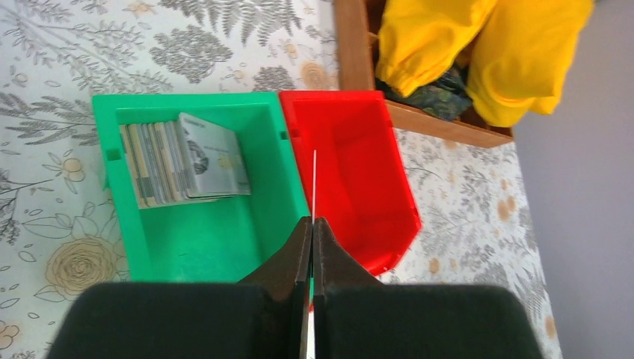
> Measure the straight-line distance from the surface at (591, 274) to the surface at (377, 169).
56.8 centimetres
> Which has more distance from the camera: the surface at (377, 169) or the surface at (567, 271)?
the surface at (567, 271)
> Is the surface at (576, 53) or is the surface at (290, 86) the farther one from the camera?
the surface at (576, 53)
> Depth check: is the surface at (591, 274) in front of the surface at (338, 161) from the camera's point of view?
no
